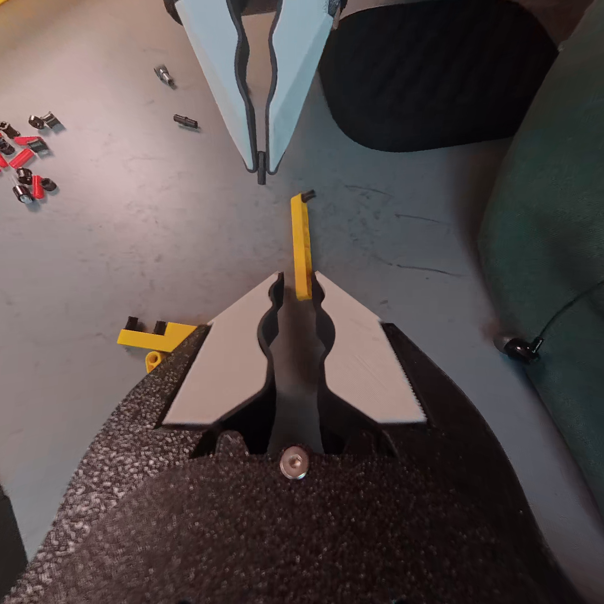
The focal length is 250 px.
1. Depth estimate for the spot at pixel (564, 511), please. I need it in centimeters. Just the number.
13
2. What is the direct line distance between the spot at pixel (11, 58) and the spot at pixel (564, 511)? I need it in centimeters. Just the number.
47
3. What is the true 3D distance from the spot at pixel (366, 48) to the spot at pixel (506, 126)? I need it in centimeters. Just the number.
12
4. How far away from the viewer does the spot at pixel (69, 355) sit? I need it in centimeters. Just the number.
14
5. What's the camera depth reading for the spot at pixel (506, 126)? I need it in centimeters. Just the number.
19
